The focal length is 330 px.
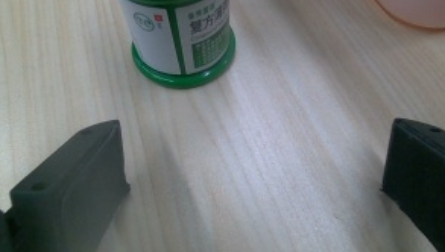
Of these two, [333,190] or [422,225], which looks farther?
[333,190]

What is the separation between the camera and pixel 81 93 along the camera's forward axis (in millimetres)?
120

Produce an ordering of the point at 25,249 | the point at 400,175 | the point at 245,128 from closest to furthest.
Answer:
1. the point at 25,249
2. the point at 400,175
3. the point at 245,128

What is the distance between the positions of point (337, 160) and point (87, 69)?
9.6 cm

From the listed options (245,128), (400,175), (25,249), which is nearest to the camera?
(25,249)

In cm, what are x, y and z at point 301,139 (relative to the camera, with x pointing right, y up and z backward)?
(2.6, -0.4, -10.9)

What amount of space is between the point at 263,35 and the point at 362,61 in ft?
0.13

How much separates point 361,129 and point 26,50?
12.9 centimetres

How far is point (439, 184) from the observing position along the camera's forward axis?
69mm

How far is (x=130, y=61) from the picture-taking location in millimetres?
126

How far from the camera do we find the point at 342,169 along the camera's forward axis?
0.10 m

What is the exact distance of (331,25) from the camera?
0.430ft

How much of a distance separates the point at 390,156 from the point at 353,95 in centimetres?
3.7

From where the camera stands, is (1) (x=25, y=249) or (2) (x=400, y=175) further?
(2) (x=400, y=175)

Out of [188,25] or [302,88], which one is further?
[302,88]

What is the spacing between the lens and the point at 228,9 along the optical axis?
0.338 feet

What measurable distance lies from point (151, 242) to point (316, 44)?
92 mm

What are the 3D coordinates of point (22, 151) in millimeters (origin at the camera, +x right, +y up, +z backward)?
(-67, -8, -110)

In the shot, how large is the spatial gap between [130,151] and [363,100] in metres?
0.08

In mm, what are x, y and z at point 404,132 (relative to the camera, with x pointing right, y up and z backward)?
(44, -2, -79)

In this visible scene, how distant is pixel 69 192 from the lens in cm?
6.2

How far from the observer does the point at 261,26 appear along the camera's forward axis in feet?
0.43

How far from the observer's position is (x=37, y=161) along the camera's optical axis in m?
0.11
